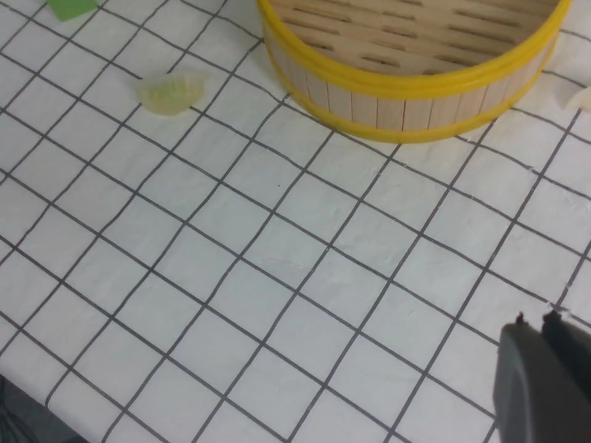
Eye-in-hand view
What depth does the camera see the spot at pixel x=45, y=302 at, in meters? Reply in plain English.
In camera coordinates, the spot at pixel x=45, y=302 has a depth of 0.394 meters.
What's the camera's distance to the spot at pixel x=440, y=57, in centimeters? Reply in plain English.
Looking through the camera, the spot at pixel x=440, y=57 is about 39.5 centimeters away.
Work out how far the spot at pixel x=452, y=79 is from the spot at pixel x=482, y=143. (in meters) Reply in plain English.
The straight-line distance between the spot at pixel x=452, y=79 and the spot at pixel x=482, y=143 is 0.072 meters.
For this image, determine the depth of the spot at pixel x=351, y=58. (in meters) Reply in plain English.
From the lens, the spot at pixel x=351, y=58 is about 0.405 meters away.
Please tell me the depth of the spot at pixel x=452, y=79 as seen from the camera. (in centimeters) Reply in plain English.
The camera is separated from the spot at pixel x=452, y=79 by 34.2 centimeters.
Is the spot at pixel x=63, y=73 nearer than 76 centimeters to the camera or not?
yes
